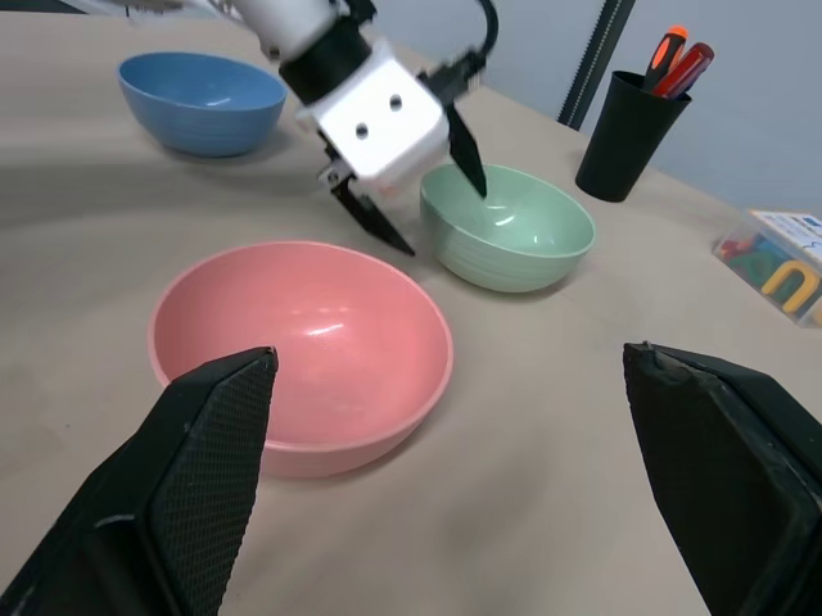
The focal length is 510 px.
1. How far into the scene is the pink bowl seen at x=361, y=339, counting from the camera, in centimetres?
Its depth is about 28 centimetres.
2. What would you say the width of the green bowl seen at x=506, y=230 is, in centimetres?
Just about 12 centimetres.
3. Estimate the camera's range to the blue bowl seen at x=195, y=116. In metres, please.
About 0.37 metres from the camera.
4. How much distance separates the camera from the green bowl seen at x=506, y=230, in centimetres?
Maybe 40 centimetres.
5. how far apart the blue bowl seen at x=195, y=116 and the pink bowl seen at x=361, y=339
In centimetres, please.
Around 22 centimetres.
